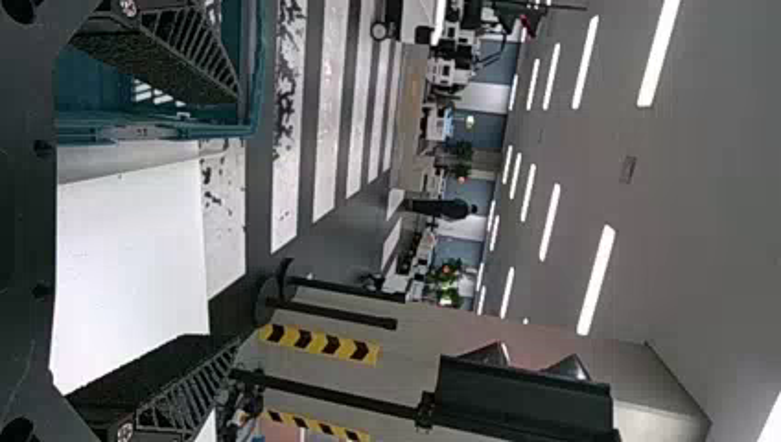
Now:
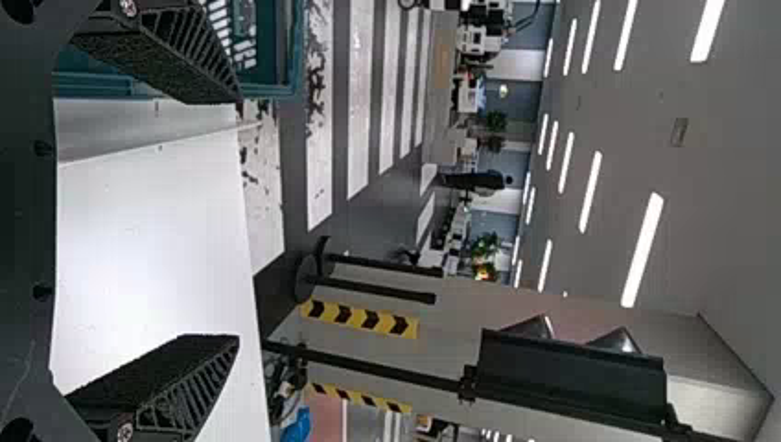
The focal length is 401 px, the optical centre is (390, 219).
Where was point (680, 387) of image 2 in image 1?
[627, 413]
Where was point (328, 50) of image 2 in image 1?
[299, 76]
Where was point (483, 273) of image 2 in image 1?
[447, 299]
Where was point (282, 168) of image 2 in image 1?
[247, 189]
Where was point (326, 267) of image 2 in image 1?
[288, 290]
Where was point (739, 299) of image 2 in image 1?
[680, 328]
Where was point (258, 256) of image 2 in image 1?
[217, 278]
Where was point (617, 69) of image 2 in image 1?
[575, 107]
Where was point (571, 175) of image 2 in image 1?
[533, 205]
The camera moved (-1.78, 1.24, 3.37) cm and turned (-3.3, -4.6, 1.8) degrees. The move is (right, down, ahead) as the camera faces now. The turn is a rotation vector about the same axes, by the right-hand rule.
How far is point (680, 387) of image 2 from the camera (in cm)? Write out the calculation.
Same point in image 1: (627, 413)
Lens distortion: small
With the camera's turn undone = (627, 413) rotated by (3.3, 4.6, -1.8) degrees = (672, 386)
Shift in x = 672 - 680 = -8 px, too small to triangulate
Estimated depth ≈ 215.7 cm
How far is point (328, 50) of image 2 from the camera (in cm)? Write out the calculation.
Same point in image 1: (299, 76)
Lens distortion: small
With the camera's turn undone = (299, 76) rotated by (3.3, 4.6, -1.8) degrees = (326, 54)
Shift in y = 54 - 50 = 4 px, too small to triangulate
Estimated depth ≈ 256.7 cm
